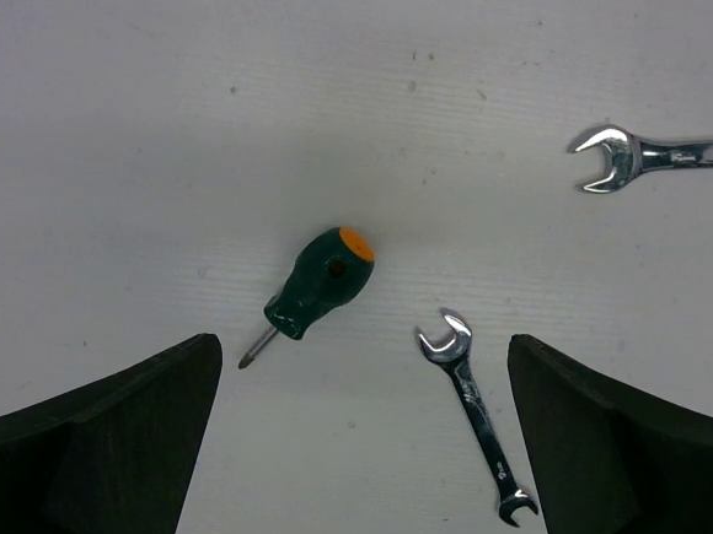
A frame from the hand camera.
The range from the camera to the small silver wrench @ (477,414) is 10.7 in.
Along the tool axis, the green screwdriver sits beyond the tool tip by 2.3 in.
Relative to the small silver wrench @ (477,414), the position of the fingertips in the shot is higher.
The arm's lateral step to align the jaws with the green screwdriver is 0.9 in left.
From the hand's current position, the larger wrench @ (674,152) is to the right.
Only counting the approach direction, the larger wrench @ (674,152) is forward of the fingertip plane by 4.6 in.
